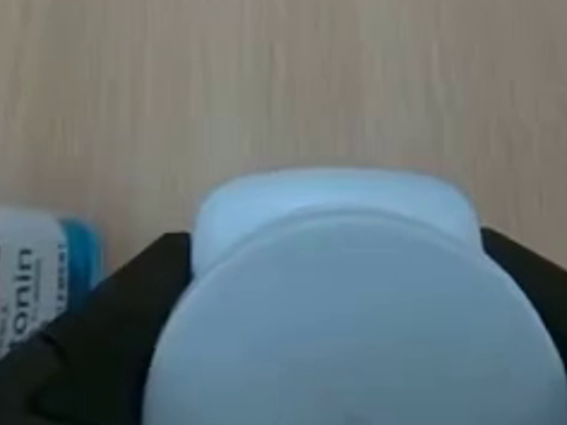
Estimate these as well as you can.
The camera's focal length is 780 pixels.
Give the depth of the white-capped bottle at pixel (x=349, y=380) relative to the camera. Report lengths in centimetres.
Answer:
7.1 centimetres
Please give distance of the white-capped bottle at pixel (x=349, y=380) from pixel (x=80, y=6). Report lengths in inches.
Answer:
4.9 inches
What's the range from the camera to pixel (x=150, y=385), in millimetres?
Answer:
73 millimetres
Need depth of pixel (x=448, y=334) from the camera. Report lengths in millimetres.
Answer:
71 millimetres
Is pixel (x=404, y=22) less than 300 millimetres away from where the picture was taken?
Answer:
yes
